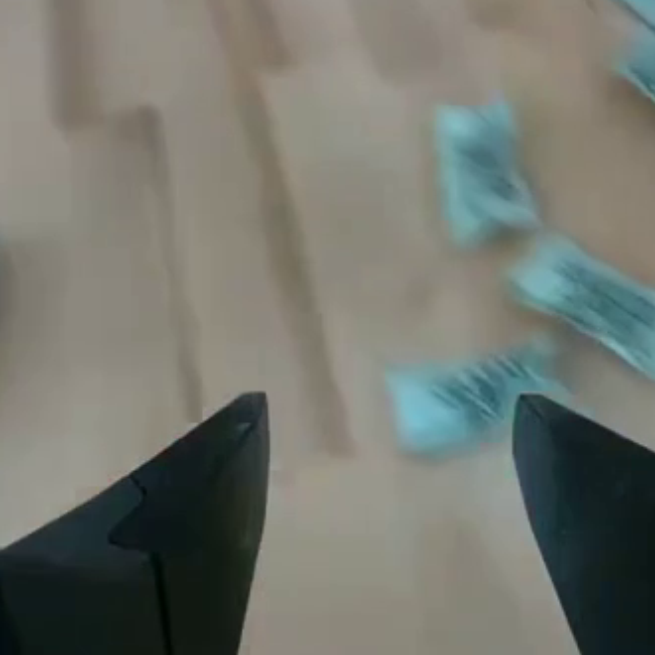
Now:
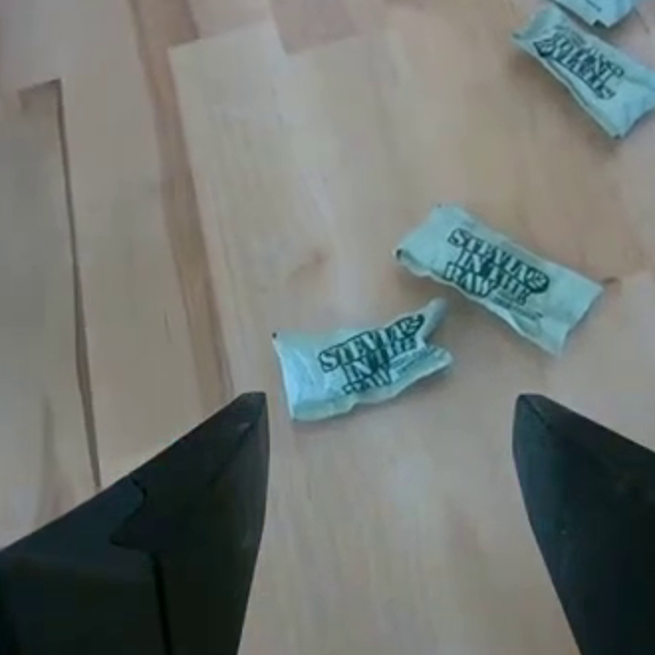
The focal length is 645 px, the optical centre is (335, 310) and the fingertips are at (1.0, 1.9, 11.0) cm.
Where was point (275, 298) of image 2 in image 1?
[386, 332]
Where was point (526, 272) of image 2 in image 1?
[638, 306]
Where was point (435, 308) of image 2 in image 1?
[549, 342]
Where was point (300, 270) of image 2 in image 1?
[410, 304]
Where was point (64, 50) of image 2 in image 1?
[157, 74]
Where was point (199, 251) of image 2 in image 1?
[305, 283]
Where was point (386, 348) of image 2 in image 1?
[498, 380]
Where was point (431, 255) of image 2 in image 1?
[544, 288]
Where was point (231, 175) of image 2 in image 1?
[332, 207]
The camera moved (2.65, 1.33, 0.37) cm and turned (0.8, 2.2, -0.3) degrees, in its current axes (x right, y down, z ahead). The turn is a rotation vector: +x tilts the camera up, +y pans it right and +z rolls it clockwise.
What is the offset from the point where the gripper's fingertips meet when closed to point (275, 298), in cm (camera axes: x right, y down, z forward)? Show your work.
Same point in image 1: (386, 332)
Lens distortion: small
With the camera's turn undone = (386, 332) rotated by (-0.8, -2.2, 0.3) degrees = (361, 341)
Parallax in x = 361 − 275 = 86 px
Pixels from centre = 361 − 335 = 26 px
Depth = (focal length × move right − pixels from centre × move ahead) / parallax = (645 × 2.65 − 26 × 0.37) / 86 = (1709.25 − 9.62) / 86 = 1699.63 / 86 = 19.8 cm
Right of the camera = (x − centre x) × depth / focal length = (275 − 335) × 19.8 / 645 = -1.8 cm
Down from the camera = (y − centre y) × depth / focal length = (298 − 310) × 19.8 / 645 = -0.4 cm
Offset = (right, down, depth) − fingertips = (-1.8, -0.4, 19.8) − (1.0, 1.9, 11.0) = (-2.8, -2.3, 8.8) cm
If I closed now, would that point be between the fingertips? no
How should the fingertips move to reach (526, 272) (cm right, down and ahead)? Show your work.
Same point in image 1: (638, 306)
Lens distortion: small
With the camera's turn undone = (638, 306) rotated by (-0.8, -2.2, 0.3) degrees = (608, 316)
Parallax in x = 608 − 526 = 82 px
Pixels from centre = 608 − 335 = 273 px
Depth = (focal length × move right − pixels from centre × move ahead) / parallax = (645 × 2.65 − 273 × 0.37) / 82 = (1709.25 − 101.01) / 82 = 1608.24 / 82 = 19.6 cm
Right of the camera = (x − centre x) × depth / focal length = (526 − 335) × 19.6 / 645 = 5.8 cm
Down from the camera = (y − centre y) × depth / focal length = (272 − 310) × 19.6 / 645 = -1.2 cm
Offset = (right, down, depth) − fingertips = (5.8, -1.2, 19.6) − (1.0, 1.9, 11.0) = (4.8, -3.1, 8.6) cm
If I closed now, would that point be between the fingertips? no
